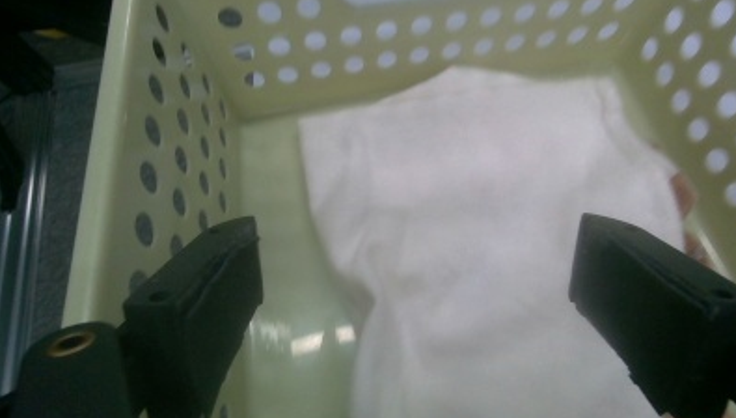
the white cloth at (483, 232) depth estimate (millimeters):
155
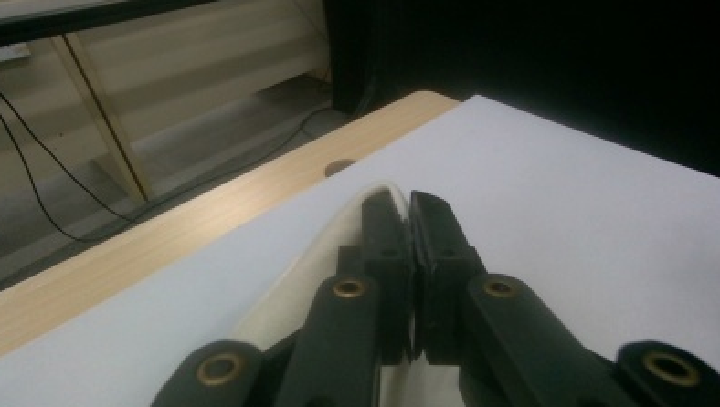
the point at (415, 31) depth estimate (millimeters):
1308
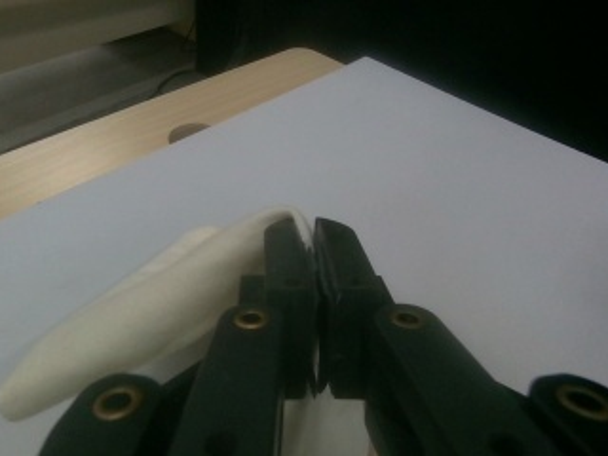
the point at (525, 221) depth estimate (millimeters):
336
